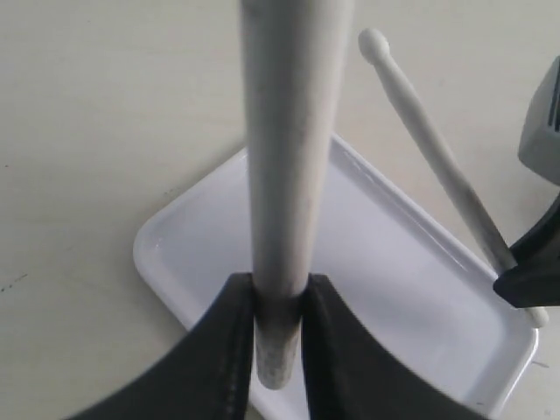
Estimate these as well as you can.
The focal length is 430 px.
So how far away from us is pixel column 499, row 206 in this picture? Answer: 37.8 centimeters
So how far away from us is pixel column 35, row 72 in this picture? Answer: 37.3 centimeters
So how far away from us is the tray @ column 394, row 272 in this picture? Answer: 33.4 centimeters
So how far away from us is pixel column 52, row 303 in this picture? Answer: 28.9 centimeters
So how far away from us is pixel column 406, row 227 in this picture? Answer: 35.4 centimeters
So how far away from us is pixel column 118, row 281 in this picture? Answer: 30.2 centimeters
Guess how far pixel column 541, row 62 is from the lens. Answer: 47.6 centimeters
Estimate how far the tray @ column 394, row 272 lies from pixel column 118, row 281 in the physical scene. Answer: 20.3 centimeters
